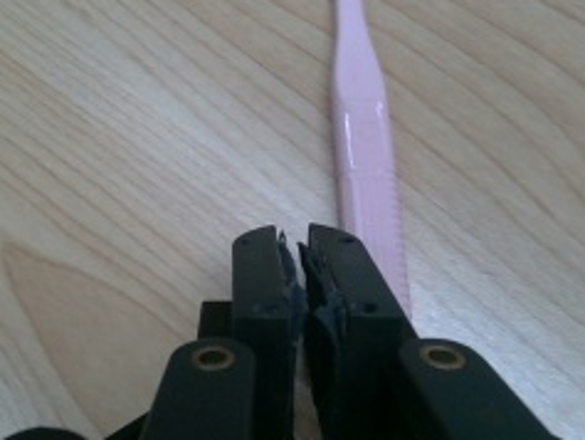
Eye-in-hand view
Q1. Quick one: the surface at <329, 231> or the surface at <455, 347>, which is farther out from the camera?
A1. the surface at <329, 231>

Q2. depth from camera for the surface at <201, 374>
A rough figure will do.
A2. 0.07 metres

Q3. Where along the depth axis is the surface at <494, 302>, counting from the camera? A rough figure will do.
A3. 0.11 metres

Q4. Checking: how far is the surface at <1, 152> from my camera right now? A rough figure will do.
A4. 0.13 metres

Q5. Is it the case that the surface at <324, 369> is closer to the camera than the surface at <396, 127>? Write 1 for yes and 0 for no.
A5. 1

